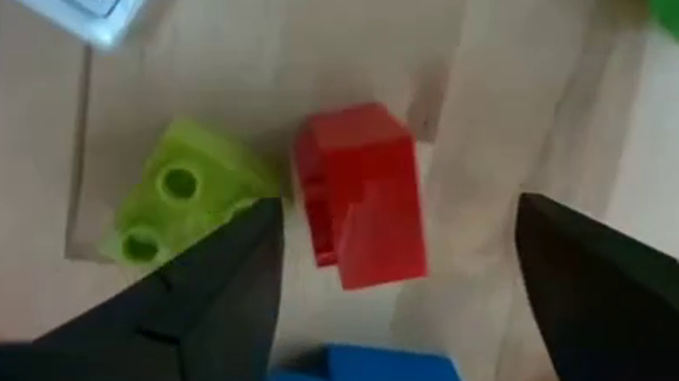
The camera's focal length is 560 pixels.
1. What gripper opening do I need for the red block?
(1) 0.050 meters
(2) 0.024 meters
(2)
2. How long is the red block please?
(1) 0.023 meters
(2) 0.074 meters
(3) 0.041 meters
(3)
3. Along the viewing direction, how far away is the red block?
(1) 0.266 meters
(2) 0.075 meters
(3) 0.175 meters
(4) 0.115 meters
(4)
